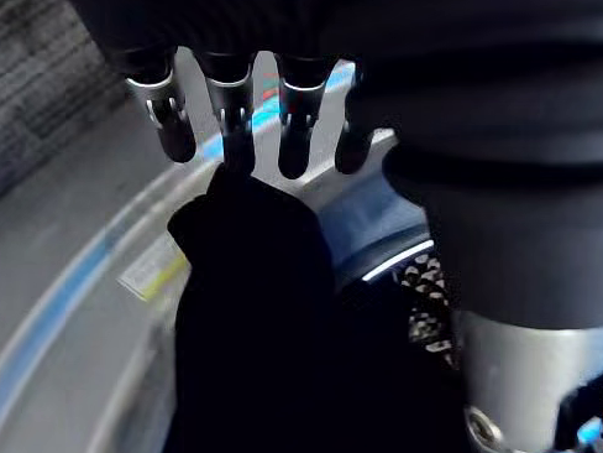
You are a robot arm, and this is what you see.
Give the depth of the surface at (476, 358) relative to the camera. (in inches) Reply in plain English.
The surface at (476, 358) lies at roughly 3.0 inches from the camera.
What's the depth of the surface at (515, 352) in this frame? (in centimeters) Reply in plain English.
From where the picture was taken, the surface at (515, 352) is about 7.0 centimeters away.
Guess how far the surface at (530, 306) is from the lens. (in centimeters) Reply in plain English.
The z-distance from the camera to the surface at (530, 306) is 6.2 centimeters.
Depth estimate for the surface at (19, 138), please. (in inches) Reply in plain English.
The surface at (19, 138) appears at a camera distance of 15.0 inches.
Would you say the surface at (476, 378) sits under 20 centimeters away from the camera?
Yes
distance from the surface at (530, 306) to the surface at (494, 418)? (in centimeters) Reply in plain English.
The surface at (530, 306) and the surface at (494, 418) are 3.7 centimeters apart.
